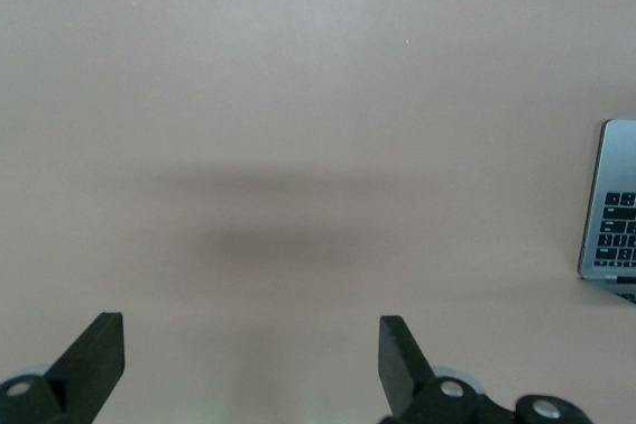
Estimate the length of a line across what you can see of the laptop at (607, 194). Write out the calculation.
Real span: about 22.3 cm
Endpoints: (607, 121), (607, 289)
Span in pixels = 289 - 121 = 168 px
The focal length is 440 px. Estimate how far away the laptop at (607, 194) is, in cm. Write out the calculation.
Distance from the camera = focal length * real span / span in pixels = 440 * 22.3 / 168 = 58.4 cm
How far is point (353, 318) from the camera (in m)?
0.59
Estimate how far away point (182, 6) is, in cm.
51.6
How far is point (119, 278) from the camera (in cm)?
58.3
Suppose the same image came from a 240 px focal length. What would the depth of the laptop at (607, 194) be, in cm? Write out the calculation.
Distance from the camera = focal length * real span / span in pixels = 240 * 22.3 / 168 = 31.9 cm
